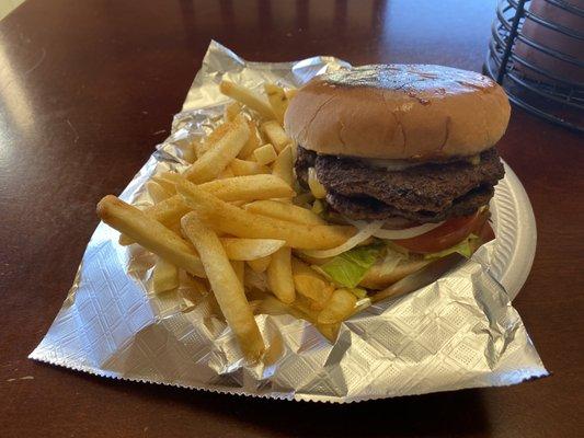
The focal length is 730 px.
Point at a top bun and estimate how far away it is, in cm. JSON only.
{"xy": [398, 113], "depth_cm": 37.3}
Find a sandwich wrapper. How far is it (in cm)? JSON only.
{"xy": [297, 353], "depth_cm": 36.4}
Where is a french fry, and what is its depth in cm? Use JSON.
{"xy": [260, 222], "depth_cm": 37.4}
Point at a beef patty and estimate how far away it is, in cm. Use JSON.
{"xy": [404, 186], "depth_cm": 37.3}
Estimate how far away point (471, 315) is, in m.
0.368
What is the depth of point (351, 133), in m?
0.379
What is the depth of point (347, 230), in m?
0.394
